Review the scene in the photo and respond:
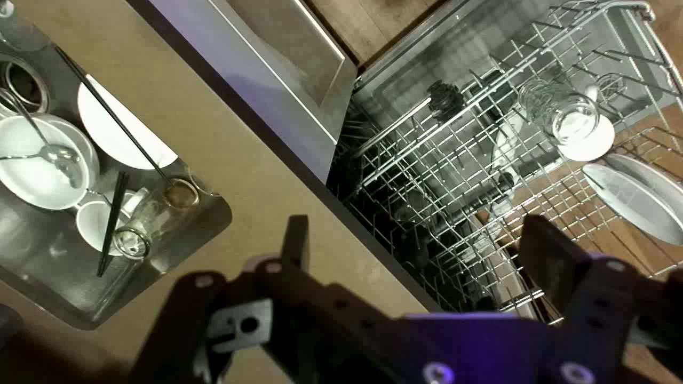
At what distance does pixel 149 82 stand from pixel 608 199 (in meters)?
0.790

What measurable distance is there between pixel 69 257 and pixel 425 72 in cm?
91.6

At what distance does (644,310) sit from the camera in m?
0.112

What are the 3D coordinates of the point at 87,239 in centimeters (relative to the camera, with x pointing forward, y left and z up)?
(57.5, 37.7, -6.9)

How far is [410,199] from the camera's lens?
0.881m

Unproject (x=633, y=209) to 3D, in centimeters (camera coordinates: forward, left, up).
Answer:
(70.3, -51.9, -3.1)

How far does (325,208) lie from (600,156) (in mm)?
523

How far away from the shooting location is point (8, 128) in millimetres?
532

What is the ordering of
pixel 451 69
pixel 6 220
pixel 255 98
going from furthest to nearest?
1. pixel 451 69
2. pixel 6 220
3. pixel 255 98

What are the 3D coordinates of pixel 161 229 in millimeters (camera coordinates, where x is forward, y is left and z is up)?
(595, 278, -55)

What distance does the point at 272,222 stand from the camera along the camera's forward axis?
1.628ft

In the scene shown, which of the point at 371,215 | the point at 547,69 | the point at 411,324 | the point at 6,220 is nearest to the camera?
the point at 411,324

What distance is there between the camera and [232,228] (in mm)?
502

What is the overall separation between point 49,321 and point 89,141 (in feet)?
1.030

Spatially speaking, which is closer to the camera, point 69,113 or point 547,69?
point 69,113

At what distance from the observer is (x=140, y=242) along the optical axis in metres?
0.565

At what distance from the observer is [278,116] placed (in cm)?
51.5

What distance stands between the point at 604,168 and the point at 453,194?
0.287m

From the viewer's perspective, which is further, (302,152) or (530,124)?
(530,124)

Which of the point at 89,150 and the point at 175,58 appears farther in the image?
the point at 89,150

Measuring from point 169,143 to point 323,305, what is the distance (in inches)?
16.36

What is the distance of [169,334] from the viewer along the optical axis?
87mm

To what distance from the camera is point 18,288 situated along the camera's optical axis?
60.4 cm
